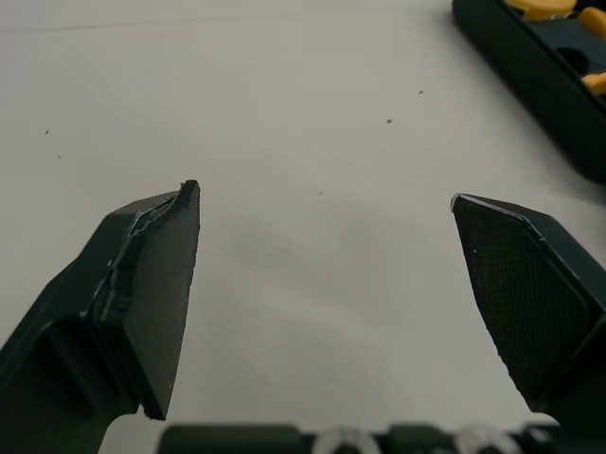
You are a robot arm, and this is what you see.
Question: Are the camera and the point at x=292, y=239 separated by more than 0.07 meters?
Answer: Yes.

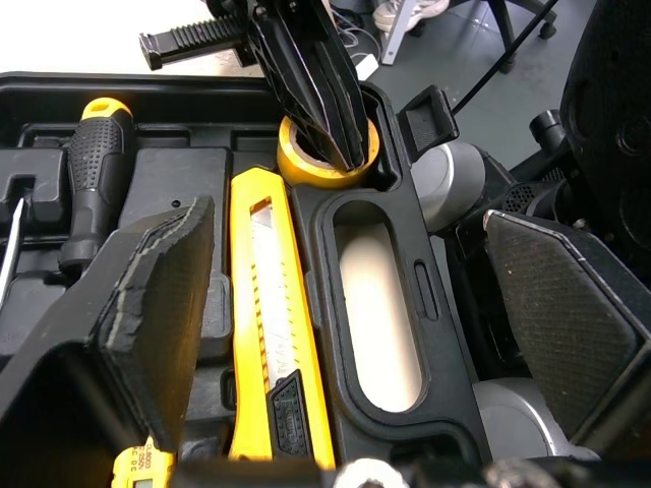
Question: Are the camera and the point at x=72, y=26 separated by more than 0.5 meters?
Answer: No.

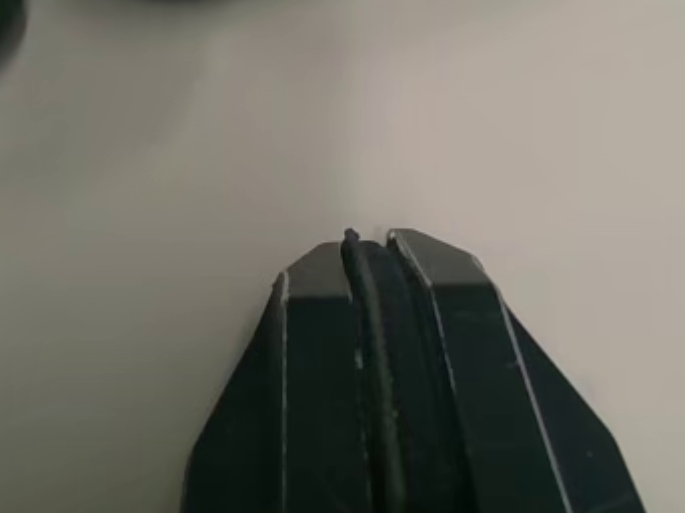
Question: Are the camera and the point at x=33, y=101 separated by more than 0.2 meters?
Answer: No.

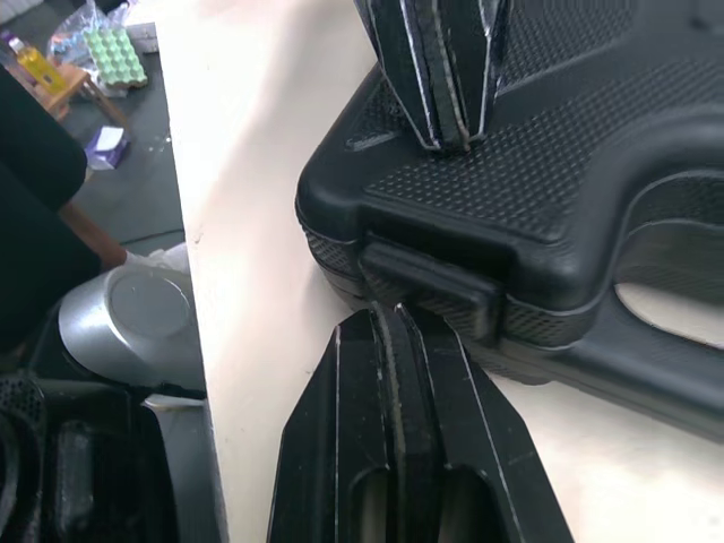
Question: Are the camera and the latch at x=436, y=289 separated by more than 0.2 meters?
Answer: No.

